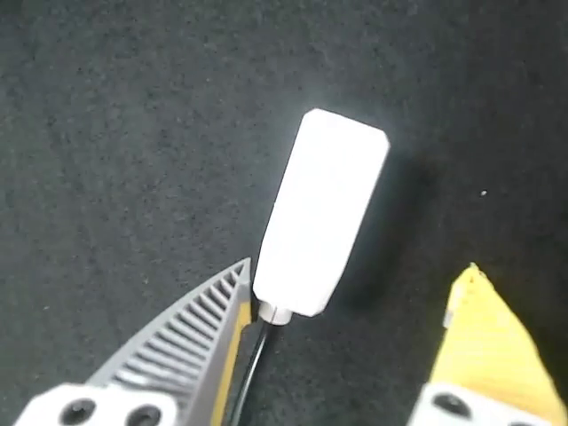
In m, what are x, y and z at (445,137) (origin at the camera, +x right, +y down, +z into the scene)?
(0.047, -0.020, 0.112)

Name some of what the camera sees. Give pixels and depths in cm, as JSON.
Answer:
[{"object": "white connector", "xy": [325, 209], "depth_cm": 10.0}, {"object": "black desk", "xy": [107, 133], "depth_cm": 13.1}]

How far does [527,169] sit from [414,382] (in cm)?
6.6

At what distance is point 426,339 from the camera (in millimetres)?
115

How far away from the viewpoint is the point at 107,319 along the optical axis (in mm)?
132

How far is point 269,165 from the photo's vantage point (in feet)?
0.397

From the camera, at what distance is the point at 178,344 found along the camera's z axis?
0.091 meters

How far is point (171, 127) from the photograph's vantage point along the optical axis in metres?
0.127

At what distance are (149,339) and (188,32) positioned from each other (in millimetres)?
89

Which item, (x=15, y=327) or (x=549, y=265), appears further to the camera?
(x=15, y=327)

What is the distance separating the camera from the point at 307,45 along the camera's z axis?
0.384 ft

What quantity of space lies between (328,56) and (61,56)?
0.289 feet

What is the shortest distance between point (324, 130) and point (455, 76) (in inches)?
1.67

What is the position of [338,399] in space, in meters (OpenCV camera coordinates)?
(0.019, 0.057, 0.120)

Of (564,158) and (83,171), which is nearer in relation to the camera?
(564,158)

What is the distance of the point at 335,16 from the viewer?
115 millimetres

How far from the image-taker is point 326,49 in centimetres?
11.6
